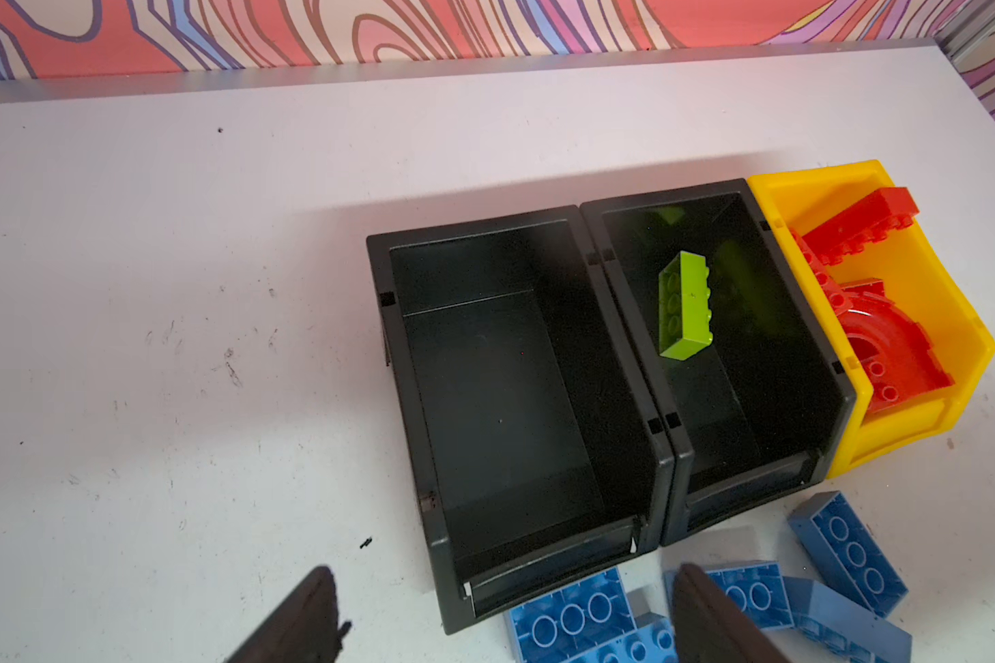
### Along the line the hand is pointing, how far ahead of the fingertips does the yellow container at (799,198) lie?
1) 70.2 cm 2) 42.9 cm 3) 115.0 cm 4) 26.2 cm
4) 26.2 cm

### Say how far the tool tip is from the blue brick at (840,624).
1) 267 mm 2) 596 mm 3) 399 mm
1) 267 mm

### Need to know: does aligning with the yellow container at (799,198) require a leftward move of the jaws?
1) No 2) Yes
1) No

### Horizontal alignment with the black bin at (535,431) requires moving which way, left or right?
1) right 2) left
1) right

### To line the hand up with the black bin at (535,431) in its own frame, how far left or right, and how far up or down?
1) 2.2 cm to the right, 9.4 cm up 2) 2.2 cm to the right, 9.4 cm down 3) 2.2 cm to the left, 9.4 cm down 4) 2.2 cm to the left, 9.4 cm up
2) 2.2 cm to the right, 9.4 cm down

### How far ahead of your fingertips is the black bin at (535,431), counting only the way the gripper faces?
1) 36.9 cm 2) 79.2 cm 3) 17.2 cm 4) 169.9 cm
3) 17.2 cm

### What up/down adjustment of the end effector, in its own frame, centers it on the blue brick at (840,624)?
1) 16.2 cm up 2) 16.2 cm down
2) 16.2 cm down

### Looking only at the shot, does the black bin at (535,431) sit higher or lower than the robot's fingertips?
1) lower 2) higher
2) higher

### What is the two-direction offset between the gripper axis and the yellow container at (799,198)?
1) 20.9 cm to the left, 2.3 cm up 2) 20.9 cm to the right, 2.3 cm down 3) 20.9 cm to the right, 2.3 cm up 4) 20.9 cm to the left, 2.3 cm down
3) 20.9 cm to the right, 2.3 cm up

